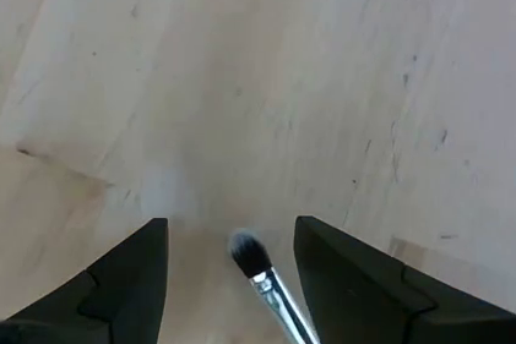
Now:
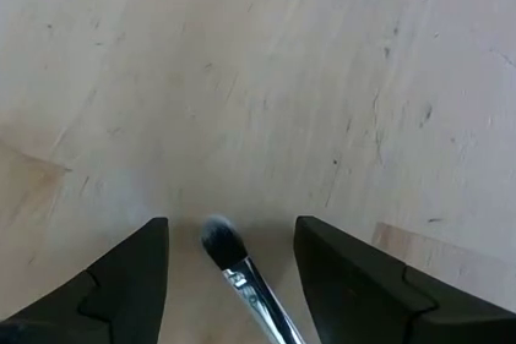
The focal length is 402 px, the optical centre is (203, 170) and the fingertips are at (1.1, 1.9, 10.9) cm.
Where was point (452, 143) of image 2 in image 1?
[466, 166]
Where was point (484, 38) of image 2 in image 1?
[501, 66]
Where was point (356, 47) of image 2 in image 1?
[375, 73]
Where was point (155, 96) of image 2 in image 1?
[188, 117]
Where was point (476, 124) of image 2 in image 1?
[489, 148]
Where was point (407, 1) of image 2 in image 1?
[427, 30]
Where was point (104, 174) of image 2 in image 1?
[143, 188]
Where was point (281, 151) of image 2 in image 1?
[304, 169]
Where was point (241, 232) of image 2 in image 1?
[265, 244]
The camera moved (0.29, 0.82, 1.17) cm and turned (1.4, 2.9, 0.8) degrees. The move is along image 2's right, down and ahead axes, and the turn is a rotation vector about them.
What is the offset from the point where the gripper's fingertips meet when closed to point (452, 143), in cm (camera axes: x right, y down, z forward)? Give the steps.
In image 1: (466, 166)
Lens distortion: small
With the camera's turn undone = (466, 166) rotated by (-1.4, -2.9, -0.8) degrees = (438, 172)
Disparity in y = 172 - 143 = 29 px
Pixels from centre = 172 - 170 = 2 px
Depth = (focal length · move down - pixels from centre · move ahead) / disparity = (402 · 0.82 - 2 · 1.17) / 29 = (329.64 - 2.34) / 29 = 327.3 / 29 = 11.3 cm
Right of the camera = (x - centre x) · depth / focal length = (452 - 203) · 11.3 / 402 = 7.0 cm
Down from the camera = (y - centre y) · depth / focal length = (143 - 170) · 11.3 / 402 = -0.8 cm
Offset = (right, down, depth) - fingertips = (7.0, -0.8, 11.3) - (1.1, 1.9, 10.9) = (5.9, -2.7, 0.4) cm
Would closing now pinch that exact spot? no
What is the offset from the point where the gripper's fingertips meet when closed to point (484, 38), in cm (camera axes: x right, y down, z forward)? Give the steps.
In image 1: (501, 66)
Lens distortion: small
With the camera's turn undone = (501, 66) rotated by (-1.4, -2.9, -0.8) degrees = (468, 76)
Disparity in y = 76 - 38 = 38 px
Pixels from centre = 76 - 170 = -94 px
Depth = (focal length · move down - pixels from centre · move ahead) / disparity = (402 · 0.82 - (-94) · 1.17) / 38 = (329.64 - (-109.98)) / 38 = 439.62 / 38 = 11.6 cm
Right of the camera = (x - centre x) · depth / focal length = (484 - 203) · 11.6 / 402 = 8.1 cm
Down from the camera = (y - centre y) · depth / focal length = (38 - 170) · 11.6 / 402 = -3.8 cm
Offset = (right, down, depth) - fingertips = (8.1, -3.8, 11.6) - (1.1, 1.9, 10.9) = (7.0, -5.7, 0.7) cm
Would closing now pinch that exact spot? no
